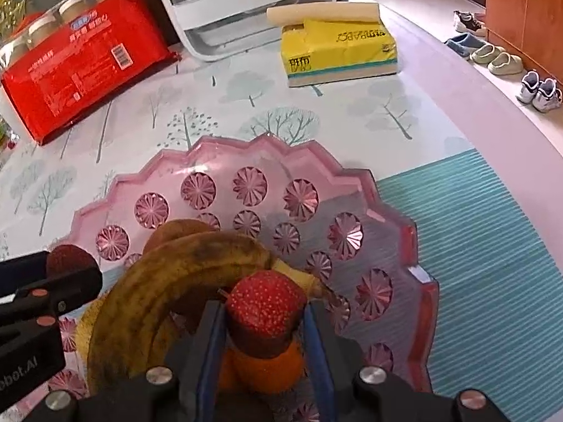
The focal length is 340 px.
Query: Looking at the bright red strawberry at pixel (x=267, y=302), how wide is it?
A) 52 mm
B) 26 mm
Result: B
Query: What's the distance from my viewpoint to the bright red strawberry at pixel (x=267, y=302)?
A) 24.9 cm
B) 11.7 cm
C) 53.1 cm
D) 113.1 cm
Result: B
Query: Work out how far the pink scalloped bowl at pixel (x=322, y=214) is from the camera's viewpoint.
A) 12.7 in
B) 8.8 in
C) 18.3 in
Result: B
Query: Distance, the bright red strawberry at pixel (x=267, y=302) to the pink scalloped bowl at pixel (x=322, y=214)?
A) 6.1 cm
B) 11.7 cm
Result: B
